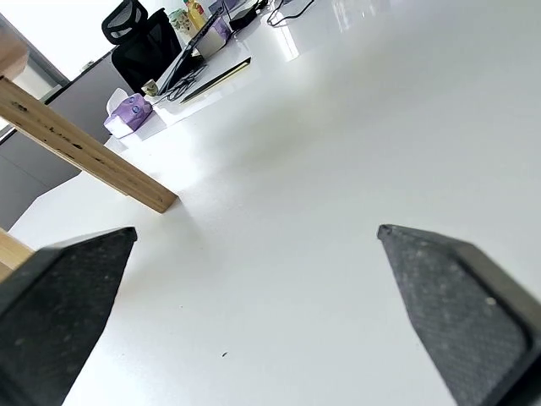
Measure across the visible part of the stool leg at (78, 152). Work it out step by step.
True span ≈ 3.5 cm
Endpoints: (72, 163), (90, 136)
Span in pixels = √((90 - 72)² + (163 - 136)²) = 32 px
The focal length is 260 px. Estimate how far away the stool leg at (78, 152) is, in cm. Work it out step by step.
Distance = focal length · true span / span in pixels = 260 · 3.5 / 32 = 28.4 cm
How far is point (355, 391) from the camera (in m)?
0.131
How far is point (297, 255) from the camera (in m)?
0.203
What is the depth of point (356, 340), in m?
0.145
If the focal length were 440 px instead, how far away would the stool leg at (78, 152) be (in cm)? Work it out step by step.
Distance = focal length · true span / span in pixels = 440 · 3.5 / 32 = 48.1 cm
